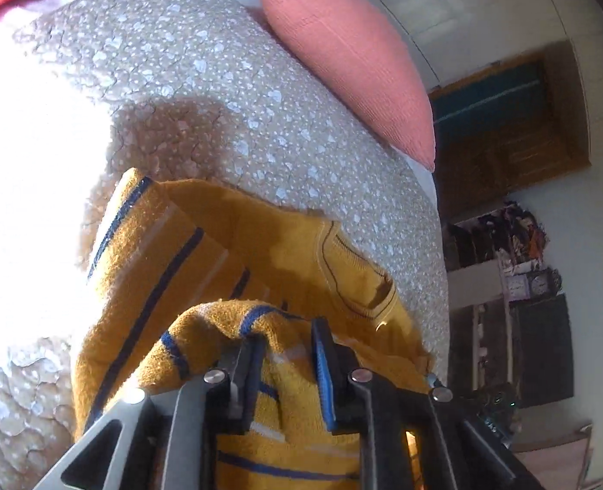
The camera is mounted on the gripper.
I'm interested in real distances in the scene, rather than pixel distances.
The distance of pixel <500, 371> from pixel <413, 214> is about one hundred forty-three centimetres.
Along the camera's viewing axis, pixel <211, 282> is fifteen centimetres out.
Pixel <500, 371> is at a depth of one hundred fourteen centimetres.
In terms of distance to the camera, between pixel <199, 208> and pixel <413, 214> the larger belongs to pixel <413, 214>.
